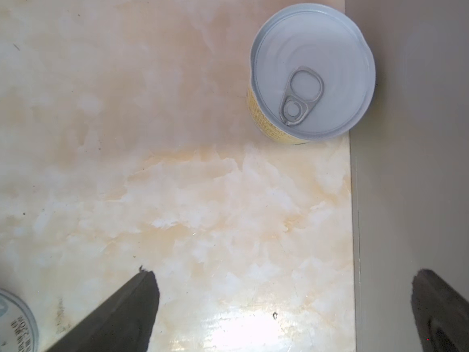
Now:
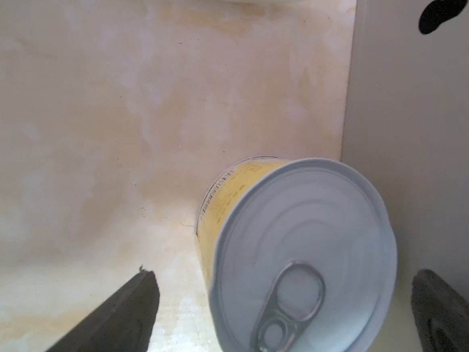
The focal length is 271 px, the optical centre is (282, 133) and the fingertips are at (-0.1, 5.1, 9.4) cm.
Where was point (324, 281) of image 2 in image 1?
[323, 80]
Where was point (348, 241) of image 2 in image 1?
[336, 55]
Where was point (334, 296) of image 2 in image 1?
[332, 90]
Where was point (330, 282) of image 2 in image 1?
[327, 81]
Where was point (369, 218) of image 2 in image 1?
[349, 39]
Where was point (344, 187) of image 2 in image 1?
[328, 20]
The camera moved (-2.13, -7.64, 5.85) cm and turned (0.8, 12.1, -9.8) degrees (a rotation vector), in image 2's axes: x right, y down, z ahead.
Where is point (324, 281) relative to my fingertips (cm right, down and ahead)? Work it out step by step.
Match in image 1: (323, 80)
Lens distortion: small
Corrected for the turn = (323, 80) rotated by (-0.8, -12.1, 9.8) degrees = (274, 87)
Shift in y = 87 − 281 = -194 px
Pixels from centre = 87 − 133 = -46 px
Depth = (focal length × move down − pixels from centre × move ahead) / shift = (271 × (-7.64) − (-46) × 5.85) / (-194) = (-2070.44 − (-269.1)) / (-194) = -1801.34 / (-194) = 9.3 cm
Right of the camera ≈ 1.5 cm
Down from the camera ≈ 4.7 cm
From the fingertips = (right, down, depth) − fingertips = (1.5, 4.7, 9.3) − (-0.1, 5.1, 9.4) = (1.6, -0.4, -0.1) cm
Between the fingers? yes
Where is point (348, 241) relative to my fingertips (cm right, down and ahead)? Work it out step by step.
Match in image 1: (336, 55)
Lens distortion: small, but non-square pixels can throw off triangulation
Estimated depth ≈ 10.5 cm
Right of the camera ≈ 2.6 cm
Down from the camera ≈ 3.9 cm
From the fingertips = (right, down, depth) − fingertips = (2.6, 3.9, 10.5) − (-0.1, 5.1, 9.4) = (2.7, -1.2, 1.1) cm
Between the fingers? maybe
